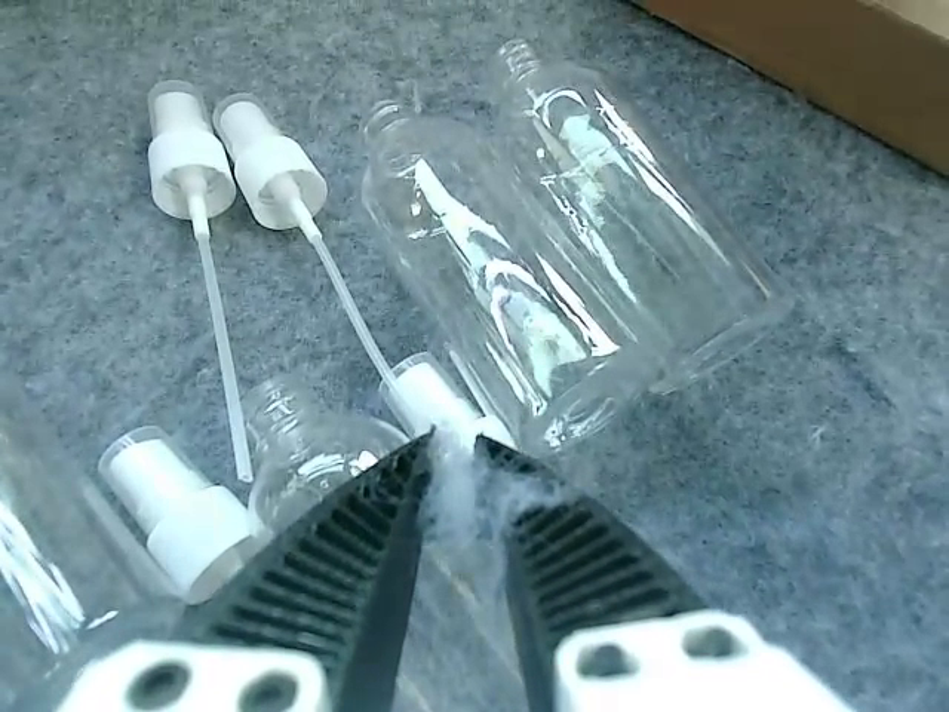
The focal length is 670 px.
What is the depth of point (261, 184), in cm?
19.5
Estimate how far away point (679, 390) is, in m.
0.188
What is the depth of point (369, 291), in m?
0.201
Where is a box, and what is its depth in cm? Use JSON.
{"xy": [868, 60], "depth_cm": 20.5}
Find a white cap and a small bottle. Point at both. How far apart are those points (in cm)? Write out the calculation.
White cap: pixel (264, 156), depth ~ 19.9 cm
Small bottle: pixel (307, 451), depth ~ 15.7 cm
Difference in the image plane ~ 8.5 cm
Depth difference = 19.9 - 15.7 = 4.2 cm
Total distance = sqrt(difference in the image plane**2 + depth difference**2) = sqrt(8.5**2 + 4.2**2) = 9.5 cm
